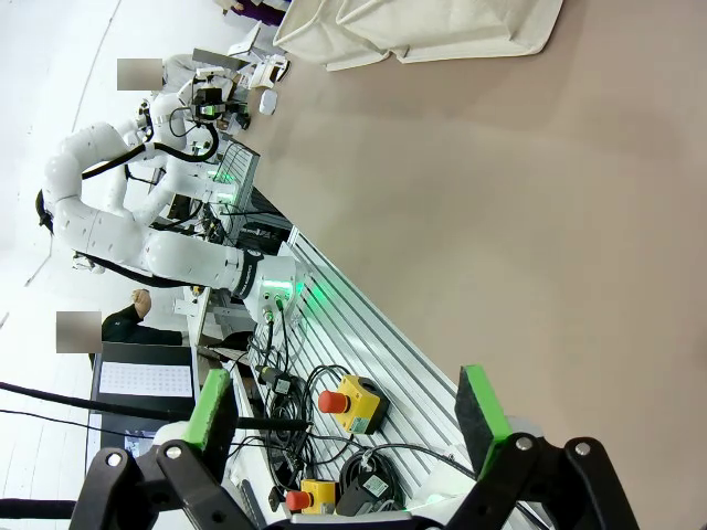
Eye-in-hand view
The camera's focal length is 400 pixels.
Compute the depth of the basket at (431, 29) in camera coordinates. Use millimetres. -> That's 365 millimeters.
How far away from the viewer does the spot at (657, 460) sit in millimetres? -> Estimated at 177 millimeters.
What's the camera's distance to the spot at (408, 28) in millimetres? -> 385 millimeters.
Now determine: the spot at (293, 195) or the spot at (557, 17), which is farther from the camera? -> That would be the spot at (293, 195).
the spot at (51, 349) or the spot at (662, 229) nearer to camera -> That's the spot at (662, 229).
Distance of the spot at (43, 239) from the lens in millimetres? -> Depth: 3963 millimeters.
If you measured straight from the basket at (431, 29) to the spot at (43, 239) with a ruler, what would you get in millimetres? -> They're about 5388 millimeters apart.
